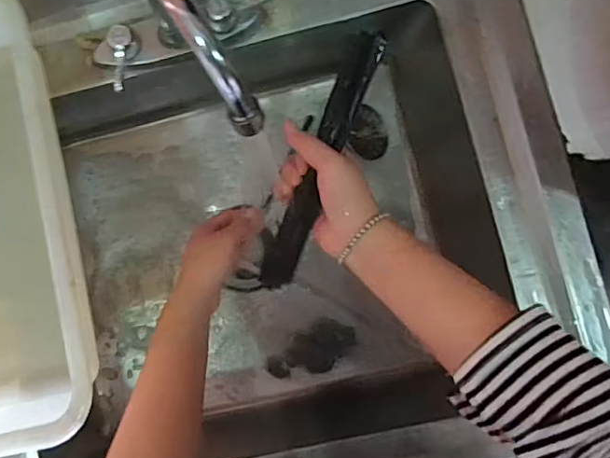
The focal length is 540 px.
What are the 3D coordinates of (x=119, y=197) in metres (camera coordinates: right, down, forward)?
(-0.254, -0.043, 0.710)

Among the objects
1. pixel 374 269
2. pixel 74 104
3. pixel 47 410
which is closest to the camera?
pixel 374 269

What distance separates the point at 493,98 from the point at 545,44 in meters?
0.066

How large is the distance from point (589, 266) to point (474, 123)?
16.3 centimetres

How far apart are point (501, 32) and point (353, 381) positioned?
42.8cm

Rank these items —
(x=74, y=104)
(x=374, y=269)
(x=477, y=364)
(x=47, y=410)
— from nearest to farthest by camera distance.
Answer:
1. (x=477, y=364)
2. (x=374, y=269)
3. (x=47, y=410)
4. (x=74, y=104)

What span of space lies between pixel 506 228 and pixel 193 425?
0.342 meters

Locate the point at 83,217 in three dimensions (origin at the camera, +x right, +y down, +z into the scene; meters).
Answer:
(-0.301, -0.015, 0.696)

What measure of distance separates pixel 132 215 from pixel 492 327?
0.476m

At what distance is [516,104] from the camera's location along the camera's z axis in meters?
0.552

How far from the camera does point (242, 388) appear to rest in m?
0.714

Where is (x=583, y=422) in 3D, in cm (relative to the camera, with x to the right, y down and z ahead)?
(16.8, 12.0, 38.0)

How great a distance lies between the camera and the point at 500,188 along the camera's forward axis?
1.829ft

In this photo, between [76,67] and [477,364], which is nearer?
[477,364]

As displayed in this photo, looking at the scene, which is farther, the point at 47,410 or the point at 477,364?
the point at 47,410

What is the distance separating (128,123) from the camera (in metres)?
0.703

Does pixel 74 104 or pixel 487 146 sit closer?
pixel 487 146

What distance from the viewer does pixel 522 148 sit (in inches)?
21.83

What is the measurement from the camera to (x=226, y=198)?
0.728m

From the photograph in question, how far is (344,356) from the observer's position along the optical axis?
712 mm

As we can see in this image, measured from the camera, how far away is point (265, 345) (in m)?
0.714

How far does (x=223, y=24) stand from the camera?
0.522 m

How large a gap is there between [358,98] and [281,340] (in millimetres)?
365
